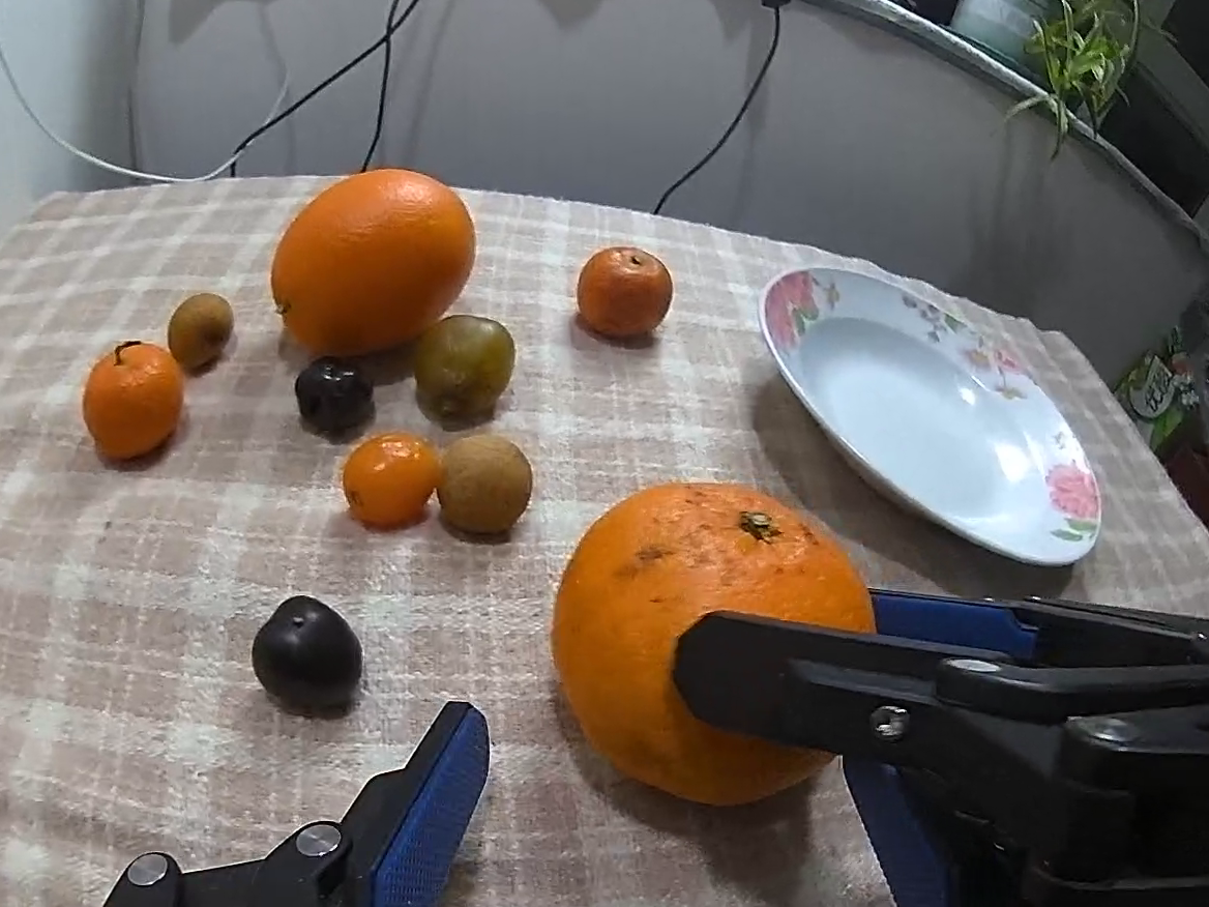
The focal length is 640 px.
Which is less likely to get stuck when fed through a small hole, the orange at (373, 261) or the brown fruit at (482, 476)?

the brown fruit

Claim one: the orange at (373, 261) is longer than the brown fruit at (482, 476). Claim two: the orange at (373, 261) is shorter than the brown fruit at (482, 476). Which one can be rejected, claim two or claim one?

claim two

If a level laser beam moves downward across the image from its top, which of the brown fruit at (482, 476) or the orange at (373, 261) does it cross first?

the orange

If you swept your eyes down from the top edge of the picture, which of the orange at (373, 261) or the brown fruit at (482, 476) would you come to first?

the orange

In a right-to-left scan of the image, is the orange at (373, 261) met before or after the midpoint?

after

